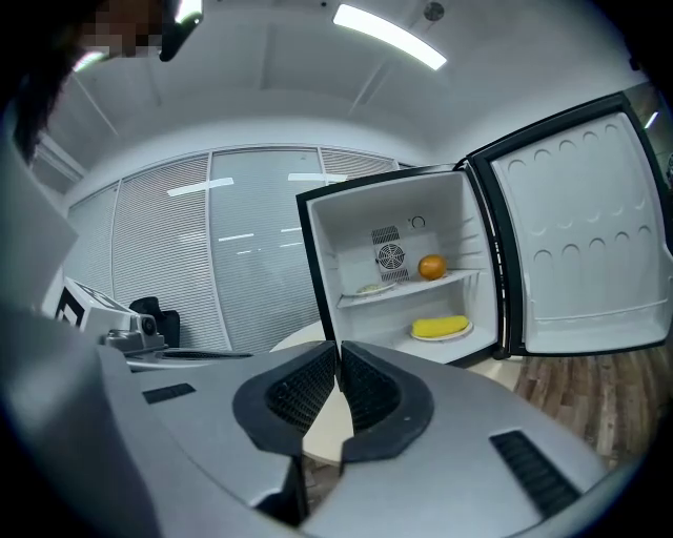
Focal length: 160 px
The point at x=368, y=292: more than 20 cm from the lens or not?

Yep.

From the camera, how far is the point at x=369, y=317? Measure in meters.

0.496 m.

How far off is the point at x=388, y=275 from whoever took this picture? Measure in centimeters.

49.1 cm.

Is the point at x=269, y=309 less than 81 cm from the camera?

Nope.

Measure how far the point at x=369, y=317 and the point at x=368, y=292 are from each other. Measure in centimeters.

17.4 cm.

